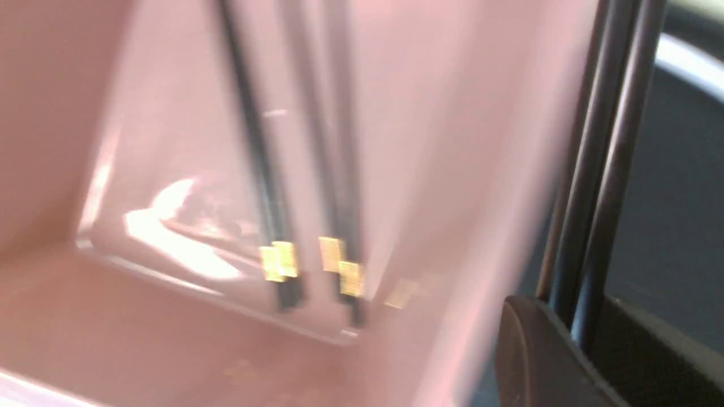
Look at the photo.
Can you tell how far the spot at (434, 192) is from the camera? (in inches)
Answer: Its depth is about 10.6 inches.
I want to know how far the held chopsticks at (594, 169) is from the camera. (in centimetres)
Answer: Looks like 10.5 centimetres.
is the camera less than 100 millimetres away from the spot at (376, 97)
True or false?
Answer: false
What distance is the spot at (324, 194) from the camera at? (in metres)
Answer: 0.296 metres.
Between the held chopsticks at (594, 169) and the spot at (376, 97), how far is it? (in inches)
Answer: Somewhere around 7.9 inches.
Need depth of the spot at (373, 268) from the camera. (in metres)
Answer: The spot at (373, 268) sits about 0.302 metres away.
